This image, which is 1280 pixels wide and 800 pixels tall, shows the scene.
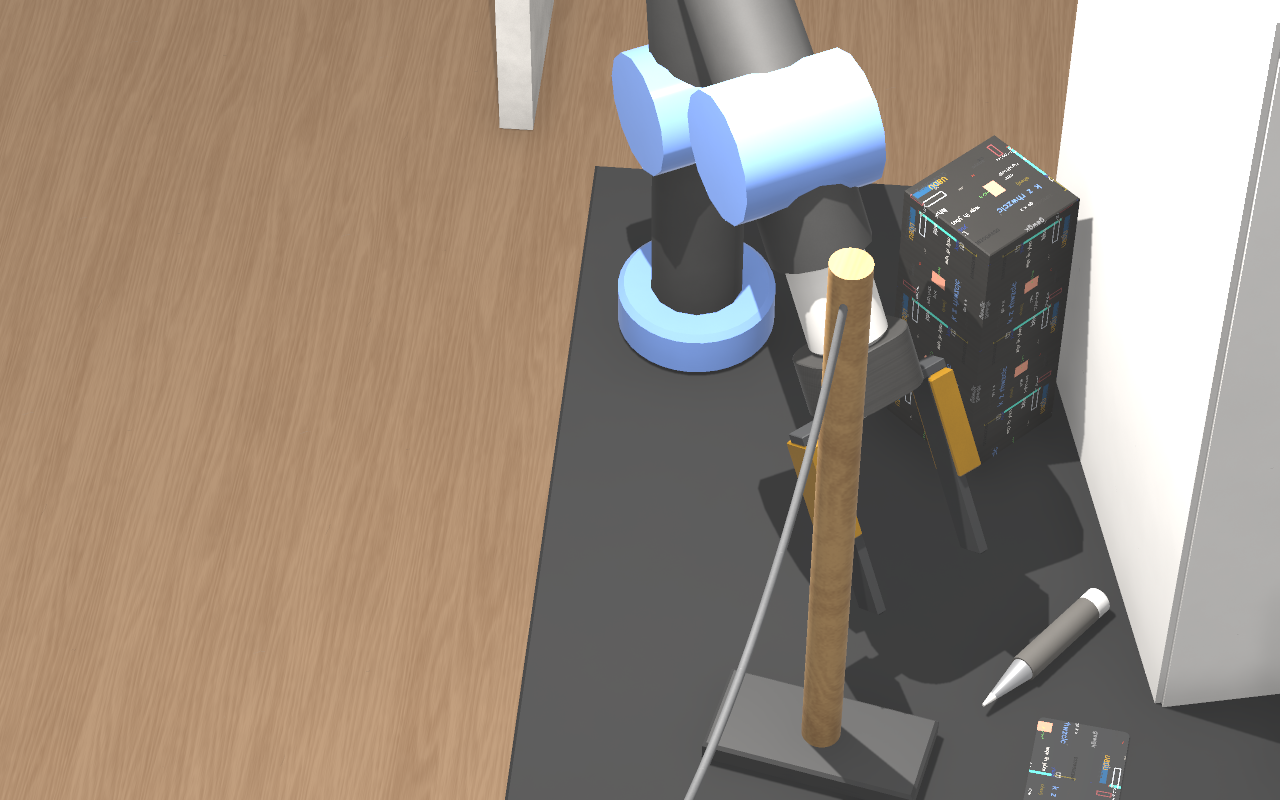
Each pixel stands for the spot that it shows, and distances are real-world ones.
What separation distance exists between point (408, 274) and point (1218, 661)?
1.309m

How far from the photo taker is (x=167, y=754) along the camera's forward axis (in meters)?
2.837

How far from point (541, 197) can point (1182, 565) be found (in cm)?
138.2

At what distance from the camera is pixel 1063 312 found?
2160mm

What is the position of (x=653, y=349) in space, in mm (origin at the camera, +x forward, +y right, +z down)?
(2251, 9, -32)

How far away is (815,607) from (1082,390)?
31.8 centimetres

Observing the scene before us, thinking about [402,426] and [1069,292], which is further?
[402,426]

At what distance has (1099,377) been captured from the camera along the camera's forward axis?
2132 millimetres

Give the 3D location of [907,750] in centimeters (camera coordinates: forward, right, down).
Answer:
(203.5, 15.6, 20.4)

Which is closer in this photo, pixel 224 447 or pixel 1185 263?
pixel 1185 263

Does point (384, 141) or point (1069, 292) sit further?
point (384, 141)

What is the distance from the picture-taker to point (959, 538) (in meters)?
2.054

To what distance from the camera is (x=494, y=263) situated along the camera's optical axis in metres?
3.217

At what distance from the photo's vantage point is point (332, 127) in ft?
10.960

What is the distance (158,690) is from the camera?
2881 millimetres

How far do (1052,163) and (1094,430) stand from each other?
1.178 metres

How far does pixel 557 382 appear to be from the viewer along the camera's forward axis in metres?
3.116
